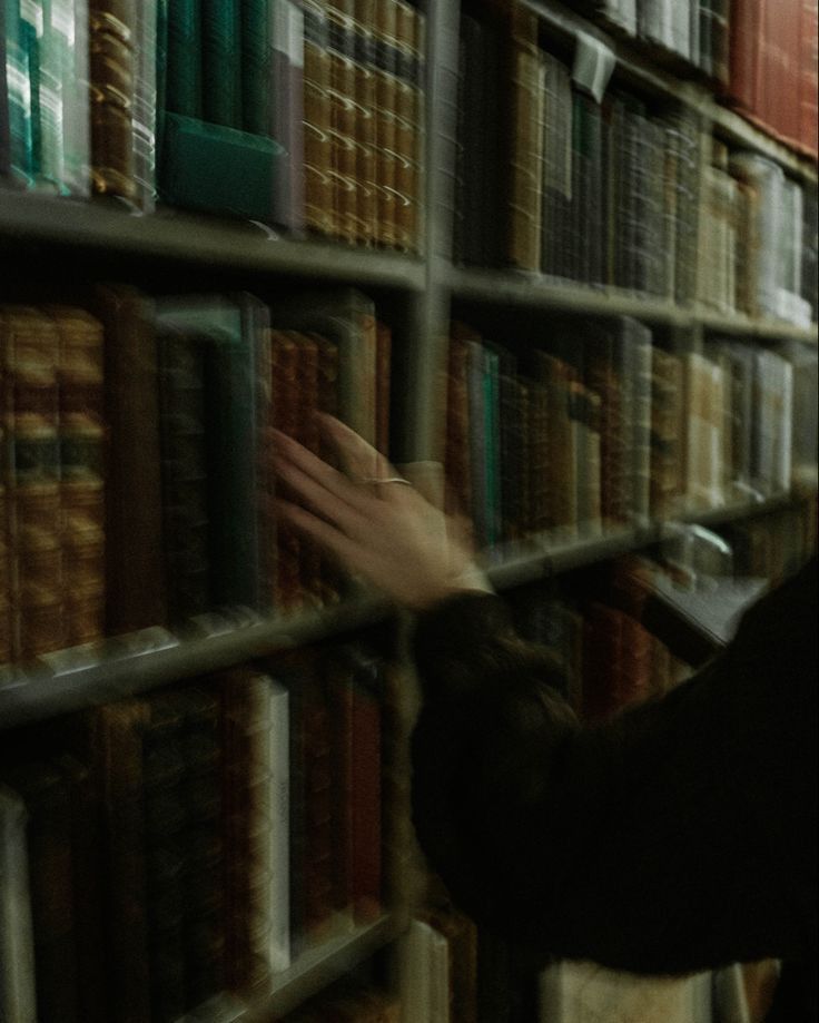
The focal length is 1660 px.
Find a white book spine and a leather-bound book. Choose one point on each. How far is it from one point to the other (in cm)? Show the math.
White book spine: pixel (279, 828), depth ≈ 137.4 cm
Leather-bound book: pixel (130, 462), depth ≈ 120.5 cm
Difference across the image ≈ 31.3 cm
Depth difference = 137.4 − 120.5 = 16.9 cm
Total distance = √(difference across the image² + depth difference²) = √(31.3² + 16.9²) = 35.6 cm
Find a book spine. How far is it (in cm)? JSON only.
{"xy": [82, 471], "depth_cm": 117.8}
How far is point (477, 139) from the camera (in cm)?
158.0
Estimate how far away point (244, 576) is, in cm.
130.6
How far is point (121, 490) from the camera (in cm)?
120.6
